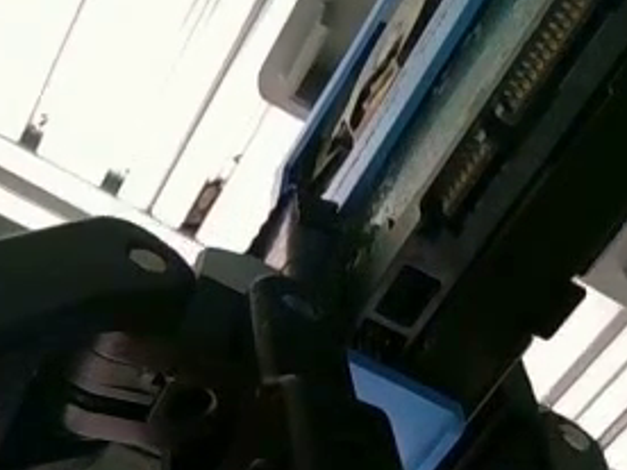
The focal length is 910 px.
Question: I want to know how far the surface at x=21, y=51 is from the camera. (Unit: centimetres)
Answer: 39.5

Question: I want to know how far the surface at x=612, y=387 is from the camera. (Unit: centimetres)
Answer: 44.9

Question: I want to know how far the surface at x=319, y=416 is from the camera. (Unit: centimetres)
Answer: 9.2

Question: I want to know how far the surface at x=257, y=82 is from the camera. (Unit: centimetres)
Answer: 39.1

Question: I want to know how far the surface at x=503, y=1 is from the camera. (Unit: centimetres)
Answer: 13.0

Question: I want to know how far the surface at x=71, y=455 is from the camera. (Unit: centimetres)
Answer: 10.4

